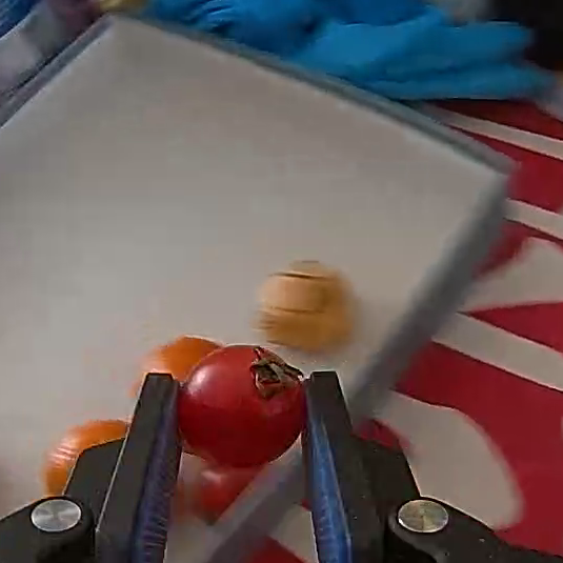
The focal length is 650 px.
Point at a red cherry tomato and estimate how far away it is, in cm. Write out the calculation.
Pixel: (243, 396)
Edge pixels: (241, 345), (241, 467)
Span in the image = 467 - 345 = 122 px
Real span ~ 2.2 cm
Distance = focal length * real span / span in the image = 650 * 2.2 / 122 = 11.7 cm
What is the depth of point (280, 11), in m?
0.247
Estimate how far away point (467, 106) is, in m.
0.237
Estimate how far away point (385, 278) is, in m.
0.202
